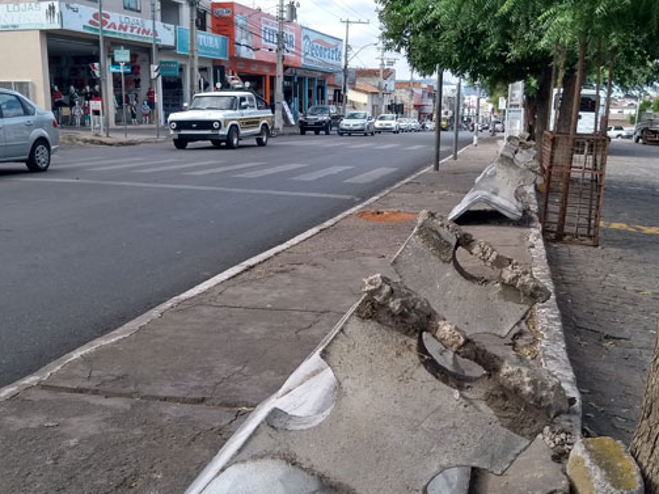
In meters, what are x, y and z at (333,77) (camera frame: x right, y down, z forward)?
(0.38, -16.11, 75.29)

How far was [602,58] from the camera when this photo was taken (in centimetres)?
1003

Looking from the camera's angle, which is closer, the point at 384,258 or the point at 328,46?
the point at 384,258

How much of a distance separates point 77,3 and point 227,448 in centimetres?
3646

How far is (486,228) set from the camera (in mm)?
9308

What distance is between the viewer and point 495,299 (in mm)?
4008

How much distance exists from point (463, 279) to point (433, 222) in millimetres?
341

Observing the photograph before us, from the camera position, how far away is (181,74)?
1783 inches

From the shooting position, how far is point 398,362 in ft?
7.74

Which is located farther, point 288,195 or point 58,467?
point 288,195

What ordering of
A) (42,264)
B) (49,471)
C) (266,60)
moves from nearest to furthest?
(49,471)
(42,264)
(266,60)

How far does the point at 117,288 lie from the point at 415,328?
4663mm

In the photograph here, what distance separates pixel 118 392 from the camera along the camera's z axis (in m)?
4.11

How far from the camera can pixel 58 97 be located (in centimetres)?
3680

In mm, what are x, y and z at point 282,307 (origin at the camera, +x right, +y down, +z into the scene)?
(-353, 453, 5851)

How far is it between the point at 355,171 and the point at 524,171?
26.8 feet

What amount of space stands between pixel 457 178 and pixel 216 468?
14.8 m

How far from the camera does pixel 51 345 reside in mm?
5041

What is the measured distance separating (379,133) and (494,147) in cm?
2377

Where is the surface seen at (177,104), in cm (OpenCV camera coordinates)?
(-892, -837, 4623)

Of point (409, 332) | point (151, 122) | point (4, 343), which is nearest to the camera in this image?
point (409, 332)

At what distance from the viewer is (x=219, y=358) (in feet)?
15.4

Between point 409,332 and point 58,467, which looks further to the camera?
point 58,467
